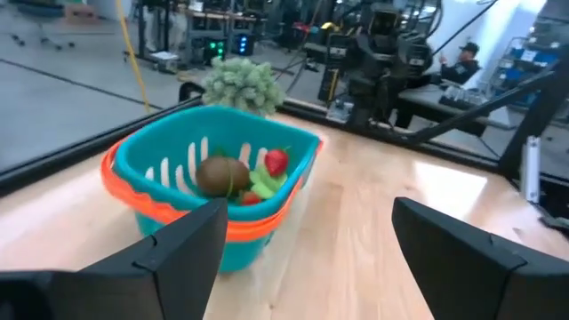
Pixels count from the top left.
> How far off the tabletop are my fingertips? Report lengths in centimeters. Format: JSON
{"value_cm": 16}
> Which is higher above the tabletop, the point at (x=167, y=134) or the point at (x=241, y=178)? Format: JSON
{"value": "point at (x=167, y=134)"}
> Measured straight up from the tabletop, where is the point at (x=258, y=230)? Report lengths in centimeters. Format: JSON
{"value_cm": 9}
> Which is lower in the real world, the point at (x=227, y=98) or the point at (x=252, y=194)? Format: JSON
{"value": "point at (x=252, y=194)"}
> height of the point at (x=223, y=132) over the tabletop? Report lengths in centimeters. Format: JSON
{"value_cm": 6}
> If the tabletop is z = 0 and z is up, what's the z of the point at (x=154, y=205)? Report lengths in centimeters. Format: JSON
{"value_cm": 8}
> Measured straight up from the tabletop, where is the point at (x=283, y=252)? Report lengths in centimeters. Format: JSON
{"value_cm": 0}
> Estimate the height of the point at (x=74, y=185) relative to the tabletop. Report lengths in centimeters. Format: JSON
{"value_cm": 0}
